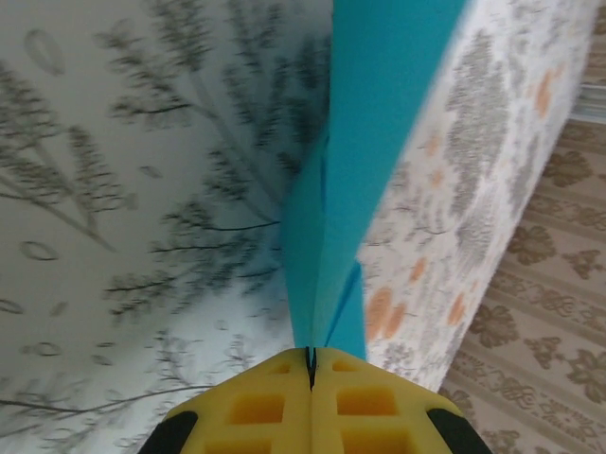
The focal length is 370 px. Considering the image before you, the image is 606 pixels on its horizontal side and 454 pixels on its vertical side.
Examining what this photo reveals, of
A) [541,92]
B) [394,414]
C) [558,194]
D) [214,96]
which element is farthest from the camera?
[558,194]

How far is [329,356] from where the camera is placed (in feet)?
0.277

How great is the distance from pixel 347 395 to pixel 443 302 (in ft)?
1.001

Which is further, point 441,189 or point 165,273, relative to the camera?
point 441,189

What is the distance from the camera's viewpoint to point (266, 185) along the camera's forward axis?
11.5 cm

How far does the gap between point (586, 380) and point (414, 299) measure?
0.380m

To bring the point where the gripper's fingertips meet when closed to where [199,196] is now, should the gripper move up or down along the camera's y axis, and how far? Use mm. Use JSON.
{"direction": "up", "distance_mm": 44}

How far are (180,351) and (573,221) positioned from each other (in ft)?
2.077

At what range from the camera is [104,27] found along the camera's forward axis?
0.068m

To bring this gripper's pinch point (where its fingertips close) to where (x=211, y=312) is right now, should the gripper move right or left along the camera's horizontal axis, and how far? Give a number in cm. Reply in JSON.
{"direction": "left", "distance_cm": 3.1}

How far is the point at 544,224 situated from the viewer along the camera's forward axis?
22.64 inches

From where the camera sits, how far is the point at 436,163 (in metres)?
0.216

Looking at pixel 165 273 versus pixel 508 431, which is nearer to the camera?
pixel 165 273

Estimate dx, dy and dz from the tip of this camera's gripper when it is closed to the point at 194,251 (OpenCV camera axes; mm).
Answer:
(-32, -29, 9)

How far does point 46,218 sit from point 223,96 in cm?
4.8

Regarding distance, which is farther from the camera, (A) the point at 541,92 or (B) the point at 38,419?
(A) the point at 541,92

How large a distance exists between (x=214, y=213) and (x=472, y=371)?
55.8 centimetres

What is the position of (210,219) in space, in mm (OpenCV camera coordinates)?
(-26, -2, 102)

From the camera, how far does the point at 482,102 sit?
0.789ft

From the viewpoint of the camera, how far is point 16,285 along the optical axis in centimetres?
7.1

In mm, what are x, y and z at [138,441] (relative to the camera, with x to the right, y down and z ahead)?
(-50, 65, 110)

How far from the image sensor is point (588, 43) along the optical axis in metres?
0.469

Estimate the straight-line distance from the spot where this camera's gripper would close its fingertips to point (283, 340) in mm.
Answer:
62

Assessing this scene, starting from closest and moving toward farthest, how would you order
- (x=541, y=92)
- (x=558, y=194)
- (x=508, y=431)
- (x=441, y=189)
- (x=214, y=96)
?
1. (x=214, y=96)
2. (x=441, y=189)
3. (x=541, y=92)
4. (x=508, y=431)
5. (x=558, y=194)

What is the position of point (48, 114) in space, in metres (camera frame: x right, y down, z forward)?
(-0.046, -0.020, 0.066)

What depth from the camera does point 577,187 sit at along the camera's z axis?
0.575m
